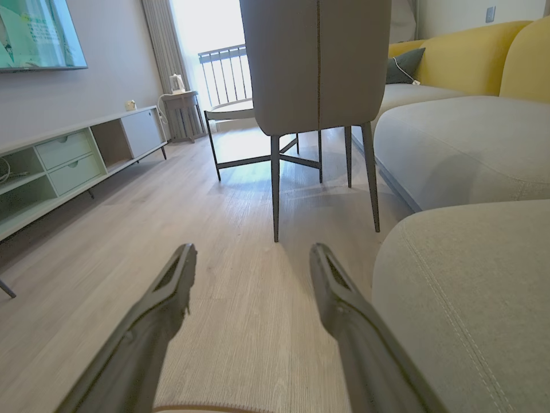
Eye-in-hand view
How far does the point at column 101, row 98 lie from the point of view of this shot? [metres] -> 2.69
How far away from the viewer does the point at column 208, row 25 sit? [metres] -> 3.70
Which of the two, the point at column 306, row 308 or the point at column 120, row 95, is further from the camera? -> point at column 120, row 95
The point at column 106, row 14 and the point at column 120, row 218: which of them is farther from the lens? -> point at column 106, row 14
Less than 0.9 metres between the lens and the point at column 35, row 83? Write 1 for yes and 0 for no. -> 0
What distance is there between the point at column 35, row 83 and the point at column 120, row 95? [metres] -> 1.07
